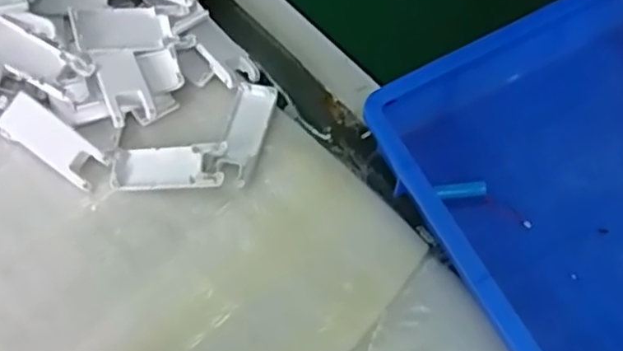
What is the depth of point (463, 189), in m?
0.586
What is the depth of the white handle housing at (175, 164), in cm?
58.0
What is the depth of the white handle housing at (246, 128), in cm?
59.9
